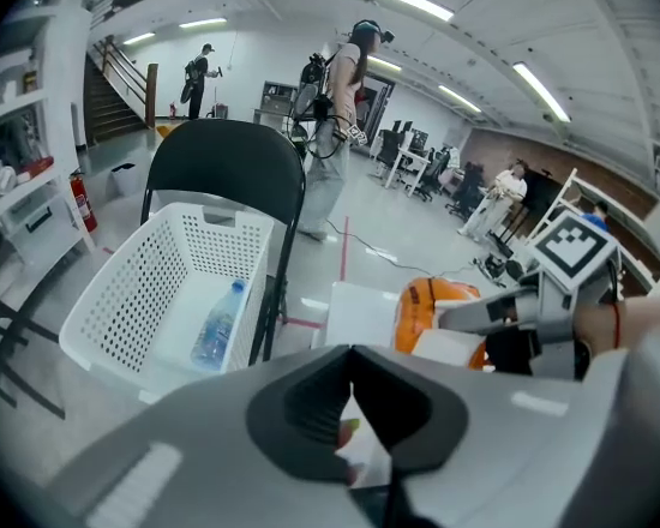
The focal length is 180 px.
Measured from the camera, the black chair near (229, 171) is 36 cm away.
In camera coordinates, the spot at pixel (403, 198) has a depth of 285 cm.
The distance between the lens and the spot at pixel (271, 222) is 36 cm.
Given the spot at pixel (195, 328) and the spot at pixel (346, 304), the farther one from the lens is the spot at pixel (346, 304).
Between the spot at pixel (283, 281) and the spot at pixel (298, 333), the one closer to the camera is the spot at pixel (283, 281).
